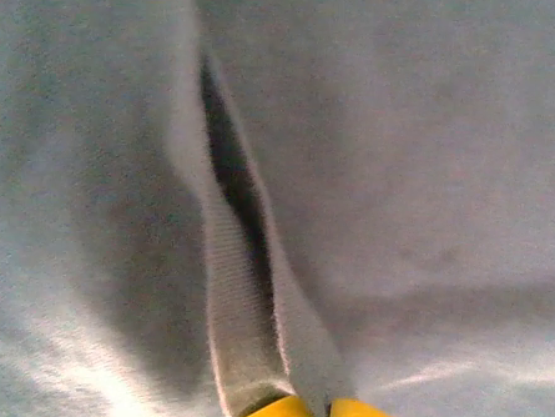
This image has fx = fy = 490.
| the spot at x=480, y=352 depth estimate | 13.0 centimeters. |
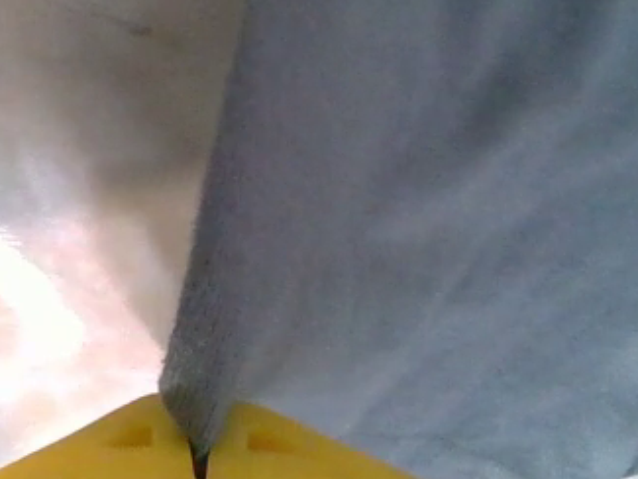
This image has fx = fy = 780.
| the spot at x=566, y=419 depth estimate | 22.2 centimeters. |
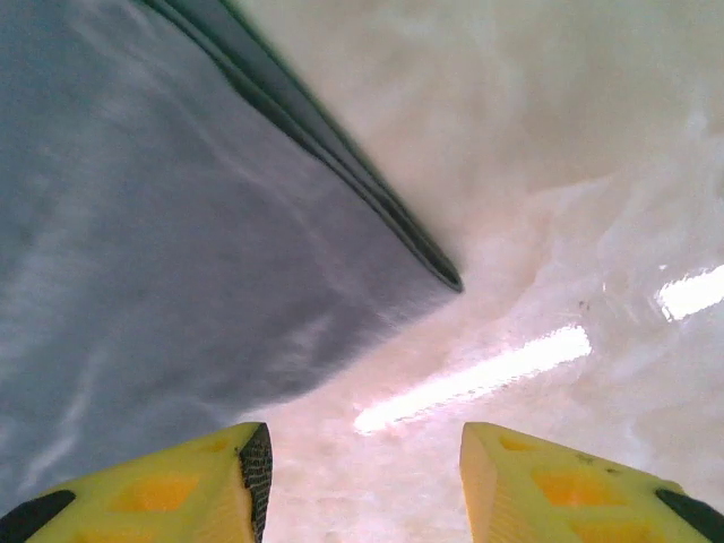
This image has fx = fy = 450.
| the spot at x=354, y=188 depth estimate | 13.8 centimeters. |
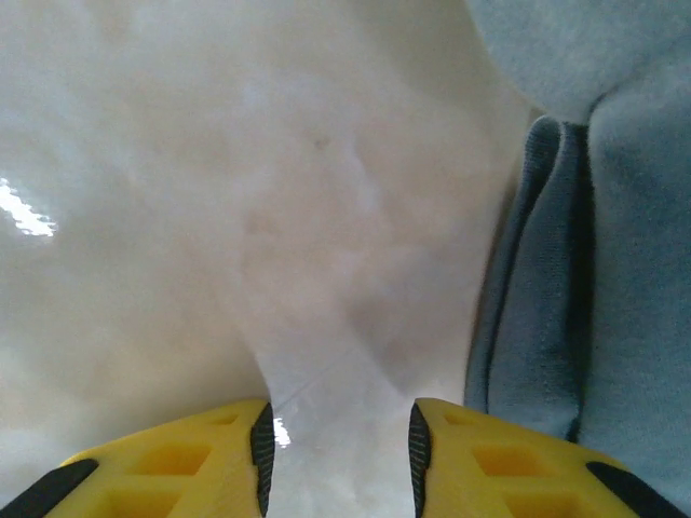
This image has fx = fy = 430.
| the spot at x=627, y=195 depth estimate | 7.6 centimeters. |
